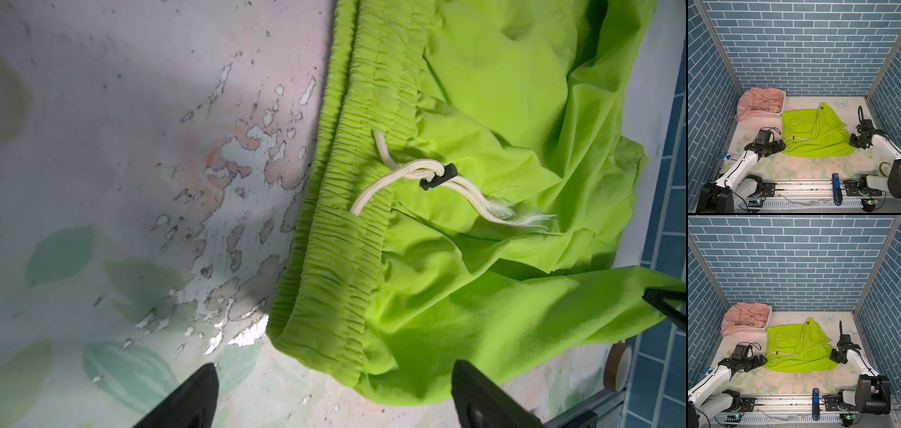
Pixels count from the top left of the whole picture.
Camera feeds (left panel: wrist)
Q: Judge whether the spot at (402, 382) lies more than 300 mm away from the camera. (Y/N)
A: N
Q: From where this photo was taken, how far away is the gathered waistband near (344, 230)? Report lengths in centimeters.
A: 12.9 cm
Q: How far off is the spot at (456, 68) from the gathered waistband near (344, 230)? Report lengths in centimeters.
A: 13.3 cm
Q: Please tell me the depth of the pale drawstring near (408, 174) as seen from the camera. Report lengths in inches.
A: 5.6 in
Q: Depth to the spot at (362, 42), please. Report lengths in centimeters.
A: 13.2 cm
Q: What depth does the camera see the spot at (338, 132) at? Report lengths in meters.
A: 0.133 m
